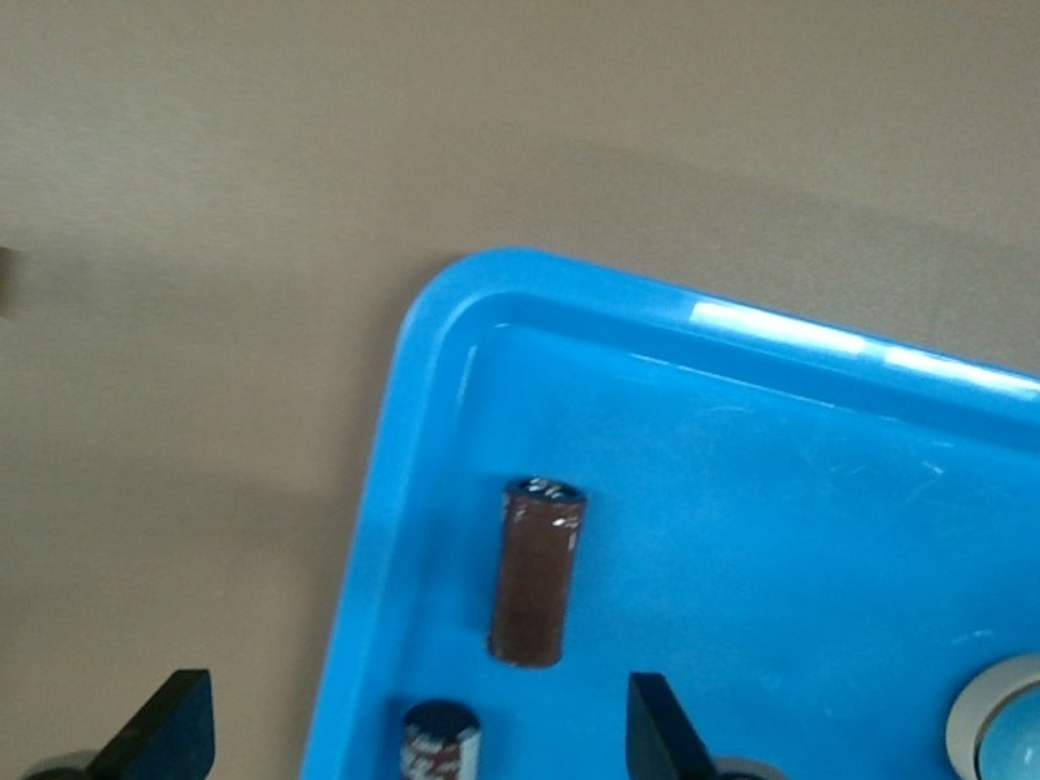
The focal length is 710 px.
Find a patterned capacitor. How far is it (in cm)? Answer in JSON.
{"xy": [440, 779], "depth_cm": 25.0}
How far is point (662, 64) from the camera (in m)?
0.234
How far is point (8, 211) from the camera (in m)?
0.251
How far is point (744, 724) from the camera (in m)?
0.275
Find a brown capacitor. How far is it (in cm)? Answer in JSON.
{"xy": [537, 571], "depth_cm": 23.7}
